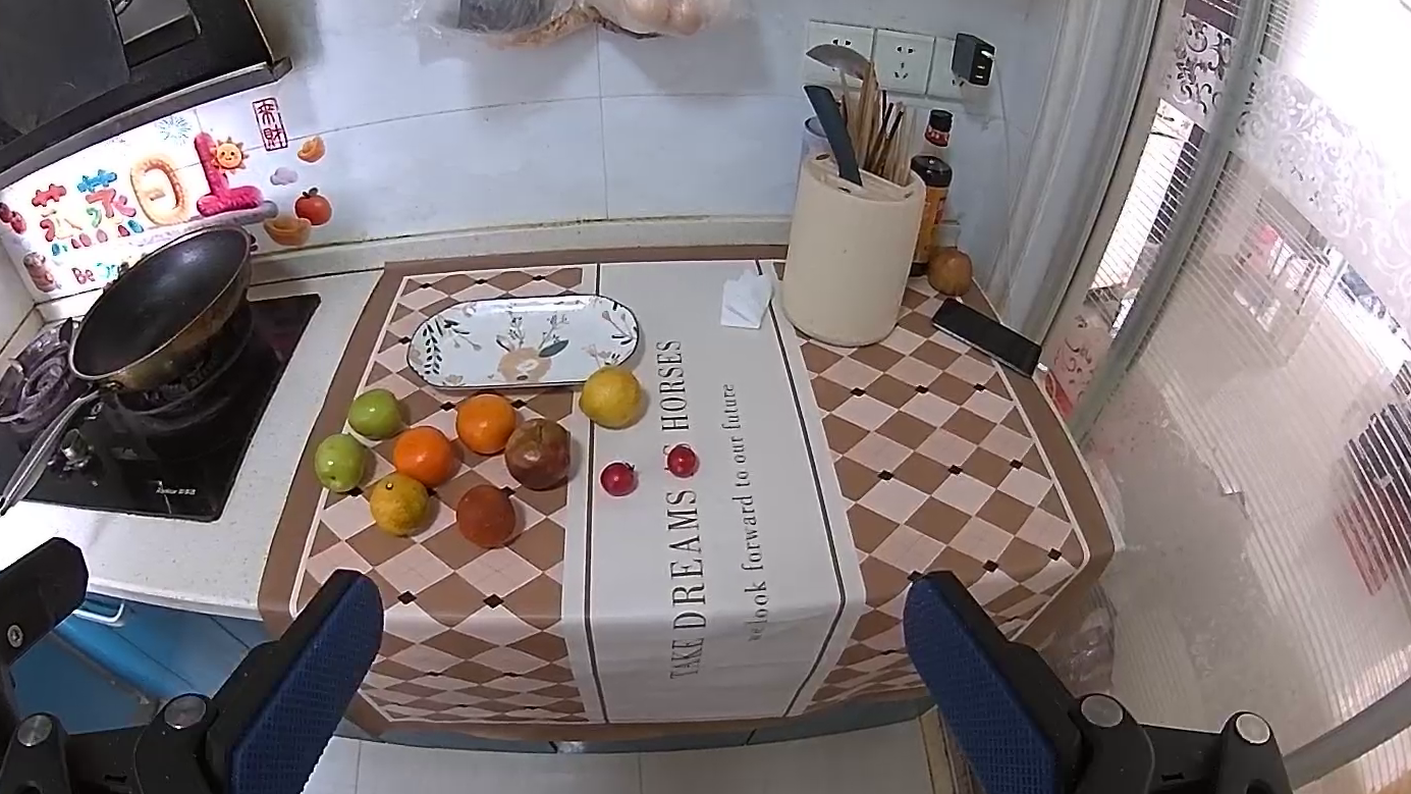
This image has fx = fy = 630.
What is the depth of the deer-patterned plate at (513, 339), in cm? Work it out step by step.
True span ≈ 28.0 cm
Opposite edges: (409, 346), (638, 338)
Span in the image = √((638 - 409)² + (346 - 338)²) = 229 px
Depth = focal length × true span / span in the image = 630 × 28.0 / 229 = 77.0 cm
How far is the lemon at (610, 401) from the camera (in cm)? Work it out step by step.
True span ≈ 6.3 cm
Opposite edges: (600, 425), (624, 369)
Span in the image = √((624 - 600)² + (425 - 369)²) = 61 px
Depth = focal length × true span / span in the image = 630 × 6.3 / 61 = 65.1 cm
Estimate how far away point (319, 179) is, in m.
0.795
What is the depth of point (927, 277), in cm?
84.6
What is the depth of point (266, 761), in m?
0.065
